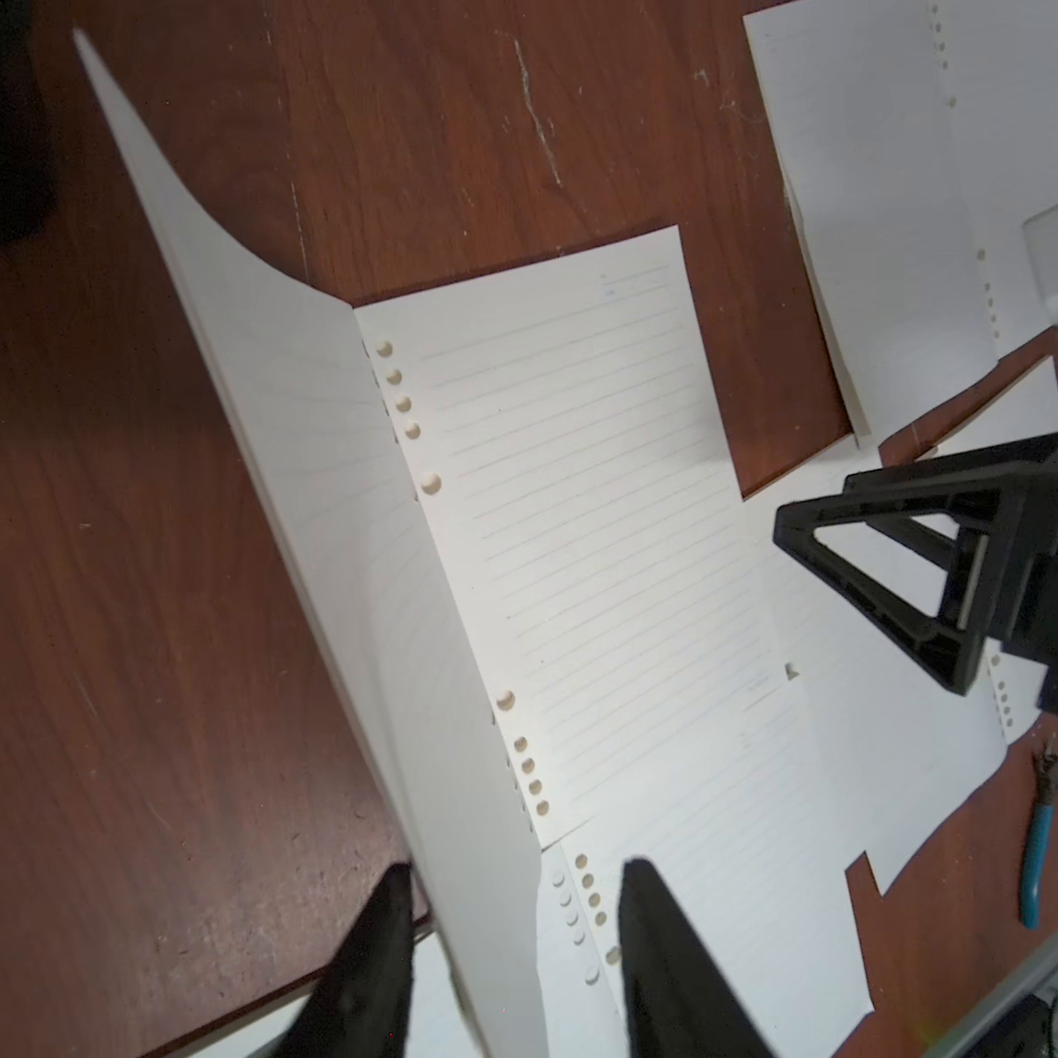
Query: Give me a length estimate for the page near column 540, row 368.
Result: Roughly 22.4cm.
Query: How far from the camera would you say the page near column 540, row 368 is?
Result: 24.2cm, roughly.
